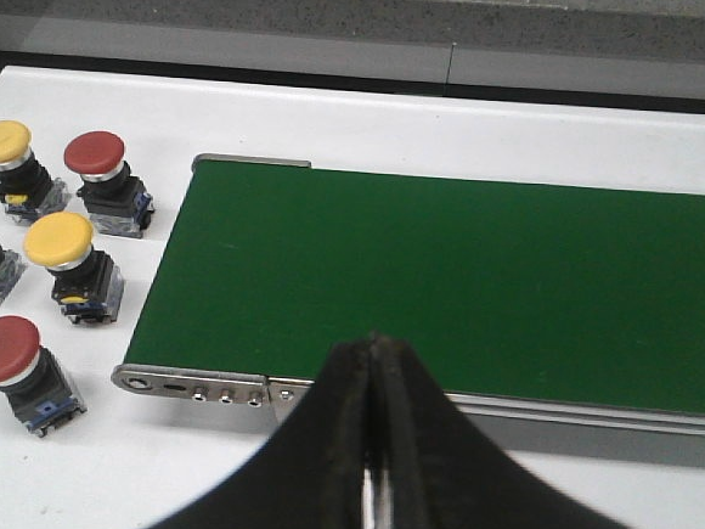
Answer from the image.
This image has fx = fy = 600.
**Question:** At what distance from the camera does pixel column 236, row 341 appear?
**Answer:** It's roughly 32.0 cm from the lens.

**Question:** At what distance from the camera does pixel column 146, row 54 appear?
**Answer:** It's roughly 54.5 cm from the lens.

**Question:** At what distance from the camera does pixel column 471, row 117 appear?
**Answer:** It's roughly 52.5 cm from the lens.

